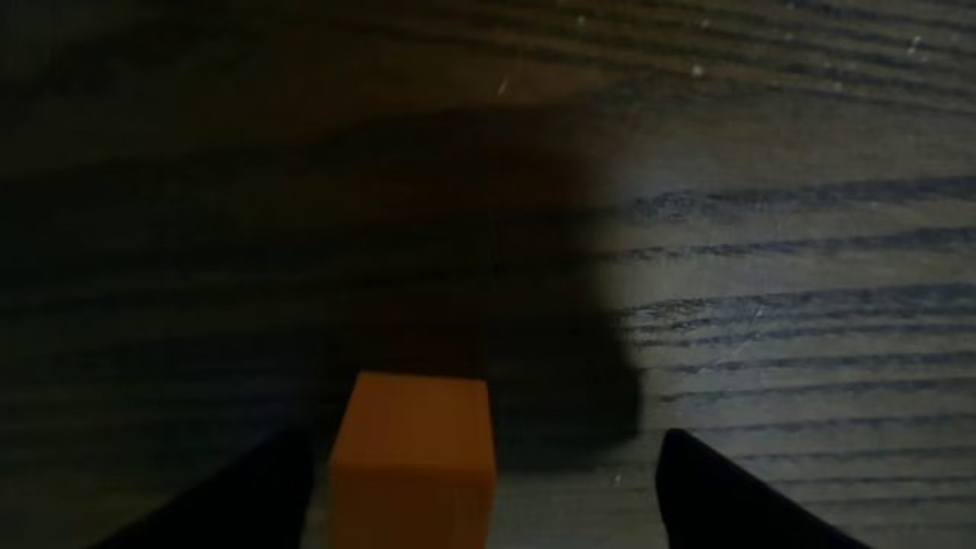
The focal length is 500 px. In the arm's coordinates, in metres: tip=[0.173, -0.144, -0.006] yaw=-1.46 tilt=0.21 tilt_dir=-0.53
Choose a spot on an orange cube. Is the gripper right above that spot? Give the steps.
Orange cube: pixel (412, 464)
Going straight down, the gripper lands at: (476, 436)
Offset right in the picture: about -0.010 m
Offset up in the picture: about 0.015 m (as if seen from straight overhead; perspective puts the point's pixel below the landing spot)
Picture right, in the arm's axes = (cos(yaw), sin(yaw)) = (cos(-1.46), sin(-1.46)) = (0.111, -0.994)
Picture up, in the arm's axes = (-sin(yaw), cos(yaw)) = (0.994, 0.111)
Move = offset right * picture right + offset up * picture up = -0.010 * (0.111, -0.994) + 0.015 * (0.994, 0.111) = (0.014, 0.012) m
Target = tip + move = (0.173, -0.144) + (0.014, 0.012) = (0.187, -0.132) m
Length of the move = sqrt(0.014^2 + 0.012^2) = 0.018 m
Lined up (within 0.02 m)? 0.018 < 0.02, so yes
